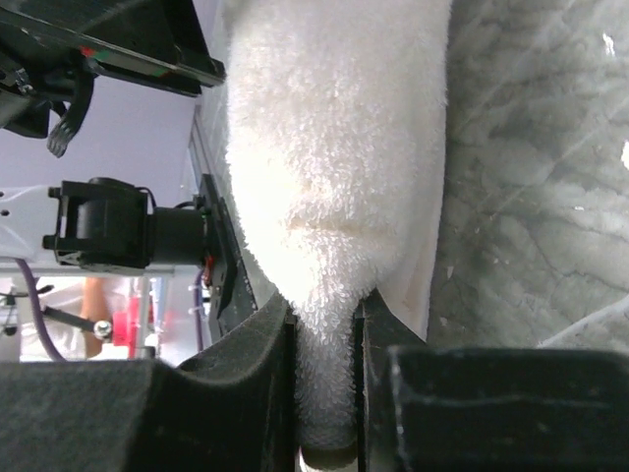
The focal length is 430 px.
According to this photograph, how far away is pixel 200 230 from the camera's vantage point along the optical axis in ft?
1.546

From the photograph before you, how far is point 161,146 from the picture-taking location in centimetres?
72.5

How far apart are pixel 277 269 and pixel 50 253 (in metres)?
0.369

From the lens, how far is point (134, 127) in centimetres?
69.5

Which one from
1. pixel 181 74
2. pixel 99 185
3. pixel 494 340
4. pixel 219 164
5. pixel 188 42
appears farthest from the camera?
pixel 219 164

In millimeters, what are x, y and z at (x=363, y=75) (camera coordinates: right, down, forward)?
(14, -46, 121)

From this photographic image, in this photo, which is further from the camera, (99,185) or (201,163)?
(201,163)

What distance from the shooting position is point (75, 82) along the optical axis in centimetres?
19.5

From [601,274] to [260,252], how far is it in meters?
0.088

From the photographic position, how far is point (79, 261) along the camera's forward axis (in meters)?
0.406

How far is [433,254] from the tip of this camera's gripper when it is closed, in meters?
0.037

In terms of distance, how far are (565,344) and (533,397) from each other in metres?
0.091

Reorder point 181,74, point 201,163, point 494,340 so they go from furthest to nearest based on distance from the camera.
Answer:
point 201,163 > point 181,74 > point 494,340

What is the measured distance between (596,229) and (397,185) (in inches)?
2.03

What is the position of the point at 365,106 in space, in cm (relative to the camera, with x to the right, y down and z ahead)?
(1.4, -3.7, 12.0)

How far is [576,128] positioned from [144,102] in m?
0.687

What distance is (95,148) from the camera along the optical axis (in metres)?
0.695

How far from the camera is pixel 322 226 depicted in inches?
4.39

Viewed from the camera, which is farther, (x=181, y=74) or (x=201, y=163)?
(x=201, y=163)

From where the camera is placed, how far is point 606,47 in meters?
0.099

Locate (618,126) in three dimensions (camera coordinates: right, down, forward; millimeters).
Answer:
(73, -26, 96)

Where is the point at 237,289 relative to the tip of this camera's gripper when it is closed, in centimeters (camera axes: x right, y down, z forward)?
(-7.8, 3.1, 25.3)

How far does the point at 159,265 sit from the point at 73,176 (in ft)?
1.127

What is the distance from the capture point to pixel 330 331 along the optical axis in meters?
0.101

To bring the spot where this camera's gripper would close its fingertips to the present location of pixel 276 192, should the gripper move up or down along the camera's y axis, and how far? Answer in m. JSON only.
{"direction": "up", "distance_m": 0.030}

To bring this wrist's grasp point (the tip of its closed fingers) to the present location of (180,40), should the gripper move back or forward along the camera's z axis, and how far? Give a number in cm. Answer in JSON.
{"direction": "forward", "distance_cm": 4.3}

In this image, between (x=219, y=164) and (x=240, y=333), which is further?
(x=219, y=164)
